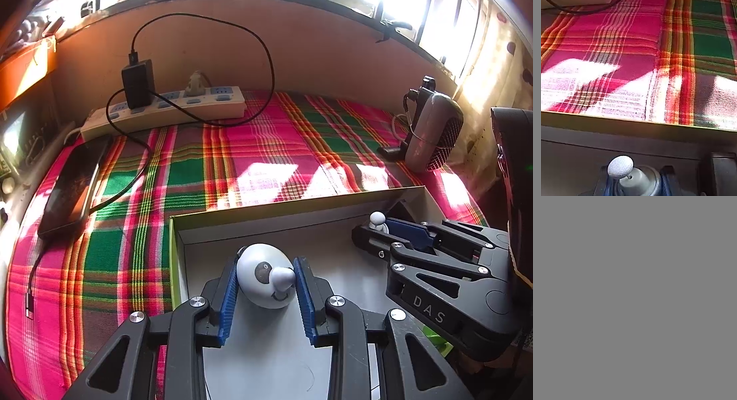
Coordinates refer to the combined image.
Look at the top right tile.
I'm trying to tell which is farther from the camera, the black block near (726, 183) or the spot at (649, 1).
The spot at (649, 1).
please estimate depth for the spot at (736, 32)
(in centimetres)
Approx. 22.0 centimetres.
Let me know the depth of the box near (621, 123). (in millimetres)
Approx. 113 millimetres.
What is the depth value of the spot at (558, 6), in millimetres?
Approx. 266 millimetres.
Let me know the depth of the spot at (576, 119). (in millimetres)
Approx. 118 millimetres.
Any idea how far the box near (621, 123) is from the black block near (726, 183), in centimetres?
Approx. 5.8 centimetres.
